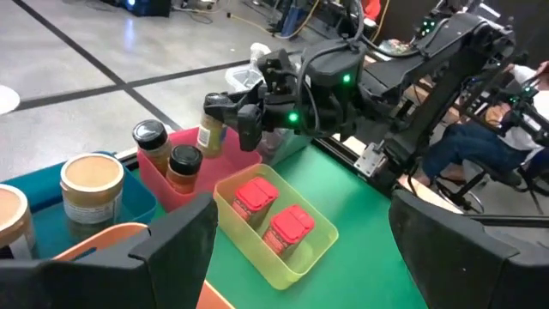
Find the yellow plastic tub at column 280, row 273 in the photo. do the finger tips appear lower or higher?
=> Higher
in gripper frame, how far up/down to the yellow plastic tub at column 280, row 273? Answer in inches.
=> Down: 9in
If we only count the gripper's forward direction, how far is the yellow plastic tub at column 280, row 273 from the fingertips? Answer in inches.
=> 8in
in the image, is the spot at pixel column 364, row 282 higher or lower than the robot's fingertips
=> Lower
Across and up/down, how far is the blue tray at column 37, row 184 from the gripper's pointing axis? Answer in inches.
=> Left: 12in and down: 4in
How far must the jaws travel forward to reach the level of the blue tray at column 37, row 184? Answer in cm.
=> 21cm
